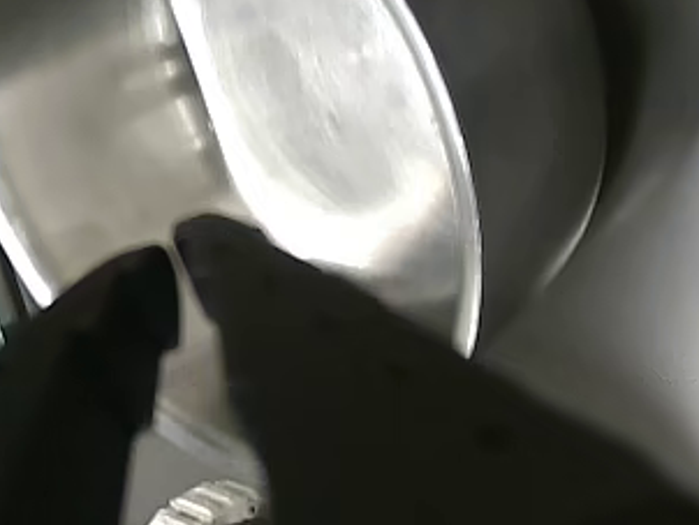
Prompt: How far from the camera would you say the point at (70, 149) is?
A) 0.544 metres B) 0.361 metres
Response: B

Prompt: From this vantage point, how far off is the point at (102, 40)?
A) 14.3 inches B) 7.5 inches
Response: A

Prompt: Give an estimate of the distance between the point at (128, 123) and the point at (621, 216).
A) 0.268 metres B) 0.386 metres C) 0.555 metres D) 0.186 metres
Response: D

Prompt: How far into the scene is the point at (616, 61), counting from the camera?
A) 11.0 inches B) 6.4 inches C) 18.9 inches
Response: A

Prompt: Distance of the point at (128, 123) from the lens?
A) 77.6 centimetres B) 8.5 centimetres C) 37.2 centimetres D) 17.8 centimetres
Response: C

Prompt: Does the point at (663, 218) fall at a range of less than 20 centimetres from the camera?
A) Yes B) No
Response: B

